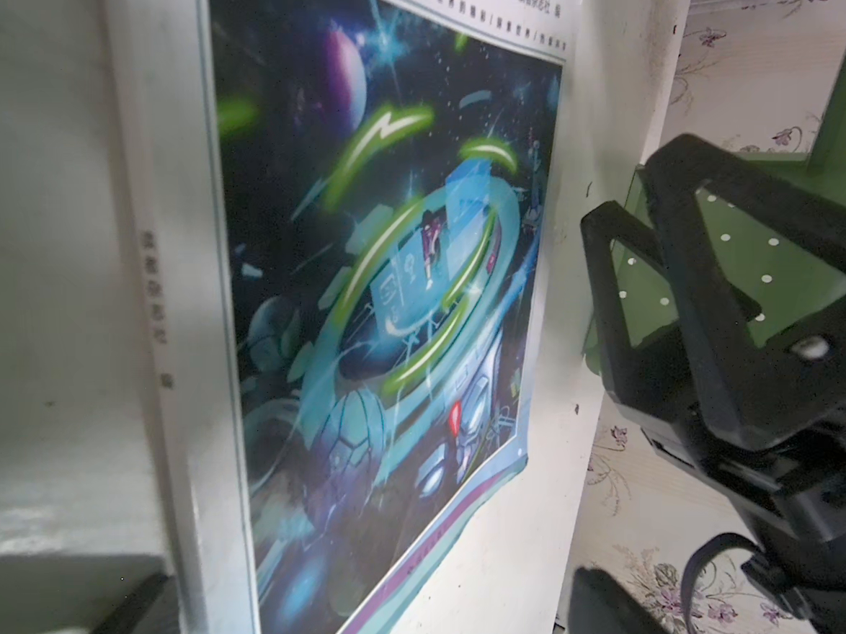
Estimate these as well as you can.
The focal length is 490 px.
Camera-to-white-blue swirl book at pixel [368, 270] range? about 12.4 centimetres
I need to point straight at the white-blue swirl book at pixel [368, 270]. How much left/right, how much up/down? 0.0 centimetres left / 4.3 centimetres up
